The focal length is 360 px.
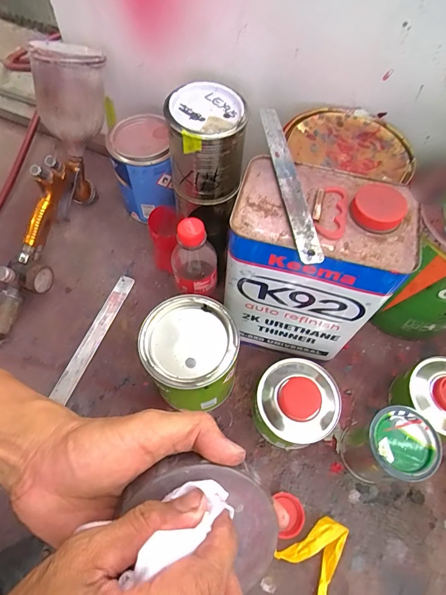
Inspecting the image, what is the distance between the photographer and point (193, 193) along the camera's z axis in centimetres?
50.7

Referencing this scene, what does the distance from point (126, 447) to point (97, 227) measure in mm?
489

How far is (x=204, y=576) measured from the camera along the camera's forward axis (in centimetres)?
16.6

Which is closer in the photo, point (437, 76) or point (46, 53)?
point (437, 76)

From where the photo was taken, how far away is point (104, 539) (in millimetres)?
187

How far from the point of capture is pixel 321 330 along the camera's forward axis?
16.86 inches

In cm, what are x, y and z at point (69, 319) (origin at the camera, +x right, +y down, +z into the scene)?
(-22.9, 3.3, 54.6)

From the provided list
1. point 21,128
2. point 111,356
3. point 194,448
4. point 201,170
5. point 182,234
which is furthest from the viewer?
point 21,128

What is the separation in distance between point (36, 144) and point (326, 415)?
0.734 meters

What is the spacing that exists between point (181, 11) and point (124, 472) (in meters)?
0.551

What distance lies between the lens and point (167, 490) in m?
0.219

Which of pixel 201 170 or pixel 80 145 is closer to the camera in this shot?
pixel 201 170

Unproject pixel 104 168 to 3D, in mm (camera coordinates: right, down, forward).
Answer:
(-228, -249, 712)

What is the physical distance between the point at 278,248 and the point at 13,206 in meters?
0.543

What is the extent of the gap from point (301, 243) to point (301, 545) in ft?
1.133

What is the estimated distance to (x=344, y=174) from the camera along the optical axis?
0.358 m

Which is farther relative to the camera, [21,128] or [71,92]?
[21,128]

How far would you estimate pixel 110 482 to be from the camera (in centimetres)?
21.6

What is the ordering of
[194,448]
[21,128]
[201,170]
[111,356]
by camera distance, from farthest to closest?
[21,128], [111,356], [201,170], [194,448]

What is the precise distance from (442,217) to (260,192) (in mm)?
239

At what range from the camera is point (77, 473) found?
21.1 centimetres

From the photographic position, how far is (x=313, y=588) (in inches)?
15.77

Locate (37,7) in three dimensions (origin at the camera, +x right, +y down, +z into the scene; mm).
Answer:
(-481, -754, 966)
